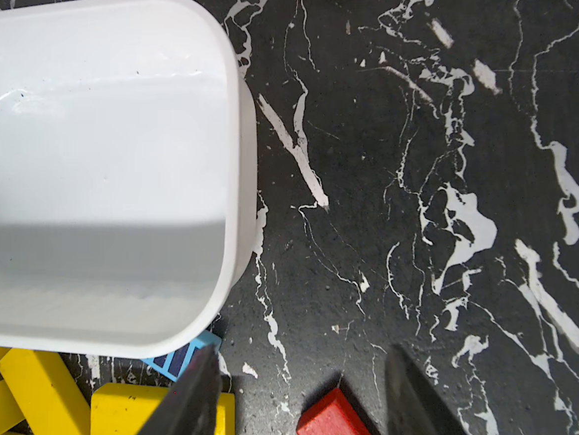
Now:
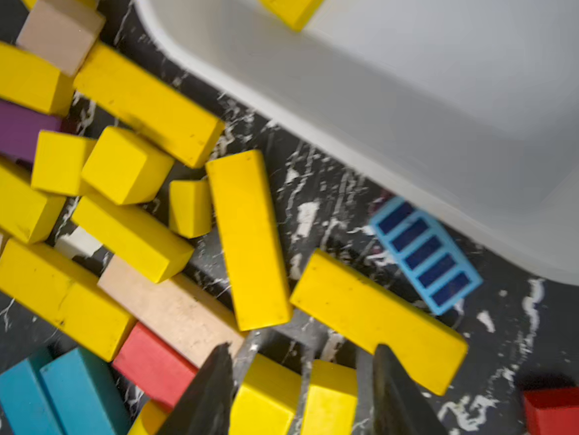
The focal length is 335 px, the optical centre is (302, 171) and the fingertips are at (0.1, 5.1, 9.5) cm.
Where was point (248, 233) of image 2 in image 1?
[42, 406]
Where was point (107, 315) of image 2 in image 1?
out of view
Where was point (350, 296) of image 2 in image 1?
[129, 415]
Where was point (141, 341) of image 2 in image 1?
out of view
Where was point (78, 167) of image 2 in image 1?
out of view
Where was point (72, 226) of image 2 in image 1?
out of view
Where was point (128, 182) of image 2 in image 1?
out of view
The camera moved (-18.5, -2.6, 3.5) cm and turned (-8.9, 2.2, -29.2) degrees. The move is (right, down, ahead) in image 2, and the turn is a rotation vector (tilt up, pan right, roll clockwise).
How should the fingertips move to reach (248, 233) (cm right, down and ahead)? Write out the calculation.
Same point in image 1: (42, 406)
Lens distortion: small
Corrected for the turn = (42, 406) rotated by (8.9, -2.2, 29.2) degrees = (-30, 194)
Shift in x = -30 - 248 = -278 px
Pixels from centre = -30 - 302 = -332 px
Depth = (focal length * move right - pixels from centre * move ahead) / shift = (335 * (-18.5) - (-332) * 3.5) / (-278) = (-6197.5 - (-1162)) / (-278) = -5035.5 / (-278) = 18.1 cm
Right of the camera: about -2.9 cm
Down from the camera: about 3.1 cm
From the fingertips = (right, down, depth) - fingertips = (-2.9, 3.1, 18.1) - (0.1, 5.1, 9.5) = (-3.0, -2.0, 8.6) cm
Would closing now pinch that exact spot? no
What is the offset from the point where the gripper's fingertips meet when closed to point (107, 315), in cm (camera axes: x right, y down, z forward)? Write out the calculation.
Same point in image 1: out of view, so can't triangulate
Depth: about 19.4 cm
Right of the camera: about -11.3 cm
Down from the camera: about 7.8 cm
From the fingertips = (right, down, depth) - fingertips = (-11.3, 7.8, 19.4) - (0.1, 5.1, 9.5) = (-11.4, 2.7, 9.9) cm
Would closing now pinch that exact spot? no
